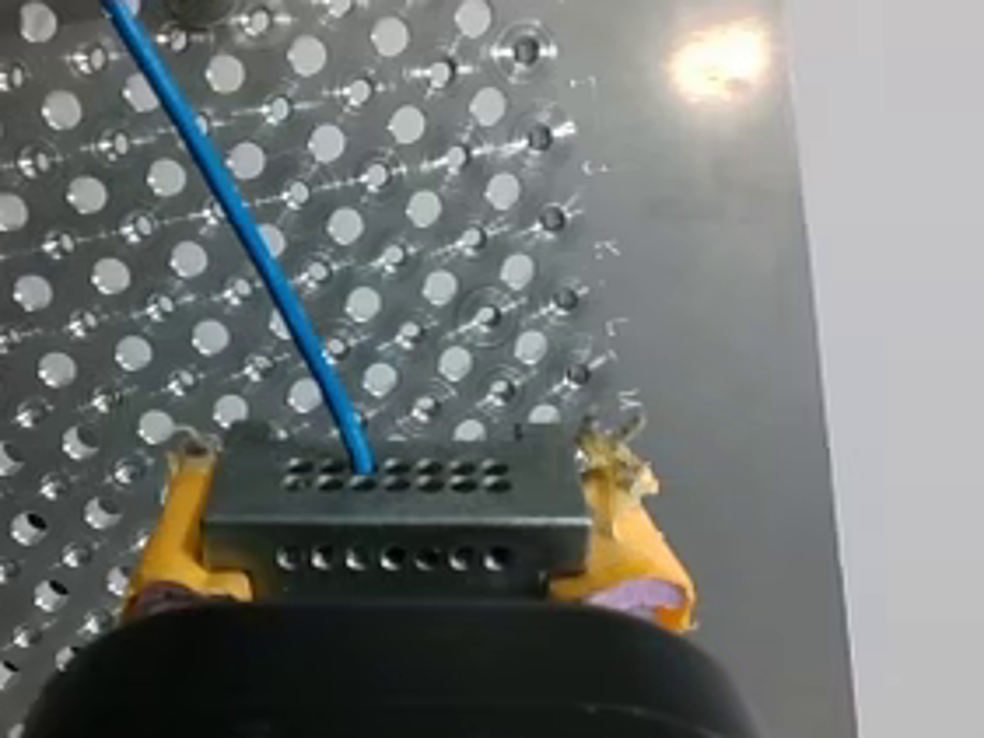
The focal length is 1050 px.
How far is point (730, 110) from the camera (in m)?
0.26
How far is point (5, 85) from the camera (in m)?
0.25
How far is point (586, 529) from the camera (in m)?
0.12
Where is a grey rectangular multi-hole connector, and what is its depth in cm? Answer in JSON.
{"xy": [463, 522], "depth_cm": 11.7}
